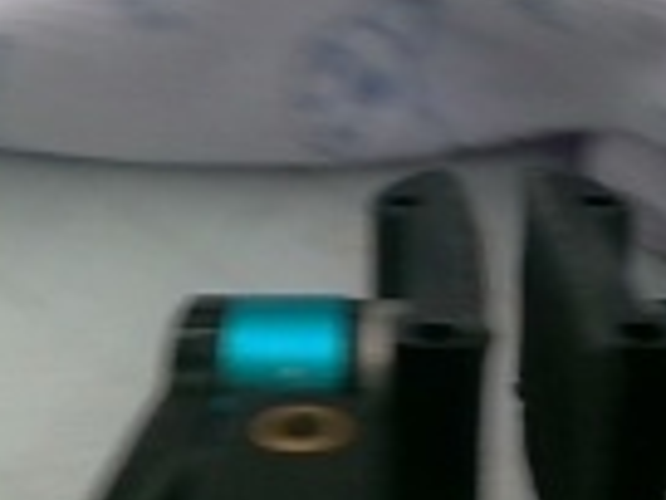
Between the spot at pixel 575,105 and the spot at pixel 619,438, what's closest to the camera?
The spot at pixel 619,438
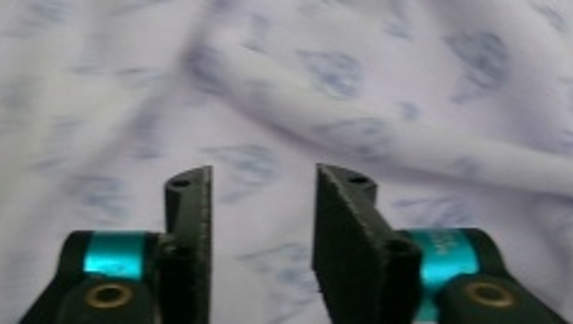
Between the spot at pixel 269,1 and the spot at pixel 224,126, what's closest to the camera?
The spot at pixel 224,126
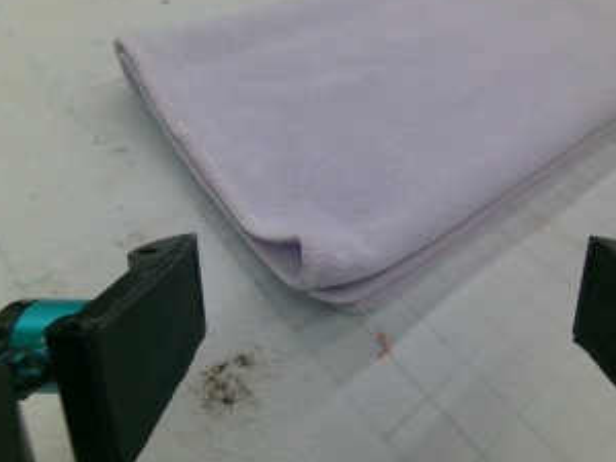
Between the spot at pixel 532,409 and the spot at pixel 185,118, what's closest to the camera?
The spot at pixel 532,409
